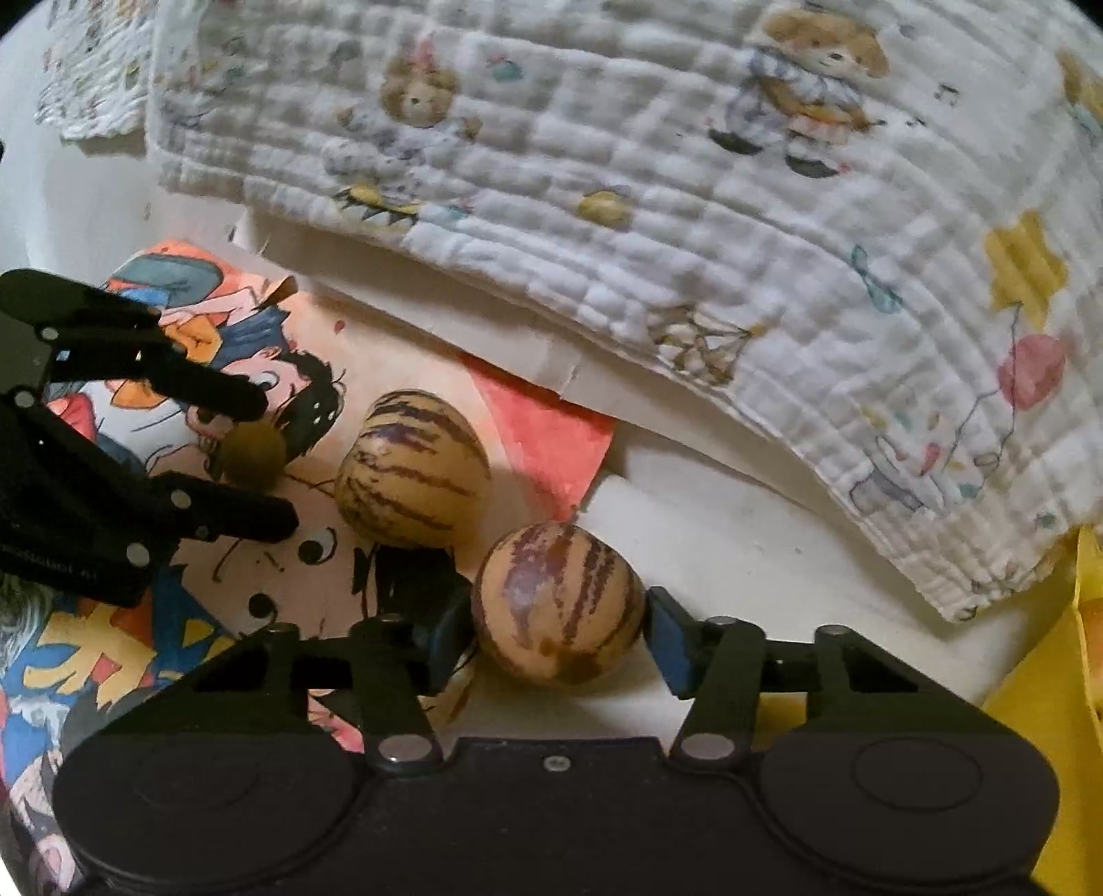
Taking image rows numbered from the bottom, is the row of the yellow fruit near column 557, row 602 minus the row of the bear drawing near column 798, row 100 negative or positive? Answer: Negative
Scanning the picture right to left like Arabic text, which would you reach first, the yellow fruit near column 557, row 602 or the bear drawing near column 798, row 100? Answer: The bear drawing
